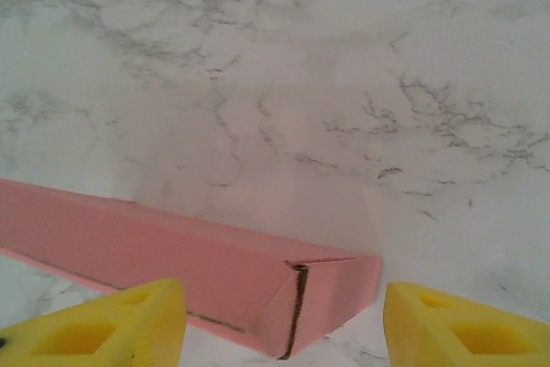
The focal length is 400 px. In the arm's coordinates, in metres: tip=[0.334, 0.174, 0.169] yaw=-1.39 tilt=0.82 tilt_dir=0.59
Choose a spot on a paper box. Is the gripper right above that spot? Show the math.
Paper box: pixel (267, 293)
Where the gripper would land: (388, 285)
Gap right in the picture ≈ -0.014 m
Gap up in the picture ≈ 0.001 m
Picture right, in the arm's axes = (cos(yaw), sin(yaw)) = (cos(-1.39), sin(-1.39)) = (0.180, -0.984)
Picture up, in the arm's axes = (-sin(yaw), cos(yaw)) = (0.984, 0.180)
Move = gap right × picture right + gap up × picture up = -0.014 × (0.180, -0.984) + 0.001 × (0.984, 0.180) = (-0.002, 0.014) m
Target = tip + move = (0.334, 0.174) + (-0.002, 0.014) = (0.332, 0.188) m
Length of the move = √((-0.002)² + 0.014²) = 0.014 m
Lined up (within 0.02 m)? 0.014 < 0.02, so yes
